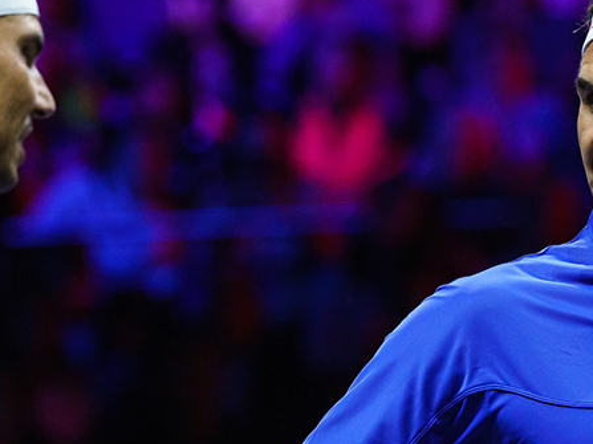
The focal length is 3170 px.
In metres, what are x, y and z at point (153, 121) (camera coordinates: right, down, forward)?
(-0.77, -0.54, 17.09)

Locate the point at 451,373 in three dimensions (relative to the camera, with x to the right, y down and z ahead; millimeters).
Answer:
(238, 232, 4870)

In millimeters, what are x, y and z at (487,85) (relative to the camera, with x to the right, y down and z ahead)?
(1010, -722, 16797)

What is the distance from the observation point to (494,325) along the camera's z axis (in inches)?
193

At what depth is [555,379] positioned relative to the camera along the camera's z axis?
15.9 feet

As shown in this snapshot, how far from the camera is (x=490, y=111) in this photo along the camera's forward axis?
1673 centimetres

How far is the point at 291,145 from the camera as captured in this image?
674 inches

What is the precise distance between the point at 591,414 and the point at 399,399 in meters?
0.31

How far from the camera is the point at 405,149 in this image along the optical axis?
55.6 ft

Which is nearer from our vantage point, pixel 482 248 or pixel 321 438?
pixel 321 438

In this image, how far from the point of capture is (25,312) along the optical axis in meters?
18.1

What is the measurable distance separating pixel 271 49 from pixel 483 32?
1215 millimetres

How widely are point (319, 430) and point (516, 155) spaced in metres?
11.8

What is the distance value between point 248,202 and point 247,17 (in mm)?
1009

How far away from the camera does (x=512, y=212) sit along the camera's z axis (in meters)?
17.0

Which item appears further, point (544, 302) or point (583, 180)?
point (583, 180)

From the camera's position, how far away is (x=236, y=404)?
1728 centimetres

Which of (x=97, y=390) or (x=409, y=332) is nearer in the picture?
(x=409, y=332)

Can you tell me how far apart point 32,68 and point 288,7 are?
12.2m

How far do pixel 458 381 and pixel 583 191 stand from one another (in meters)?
11.4

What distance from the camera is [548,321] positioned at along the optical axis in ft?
16.3
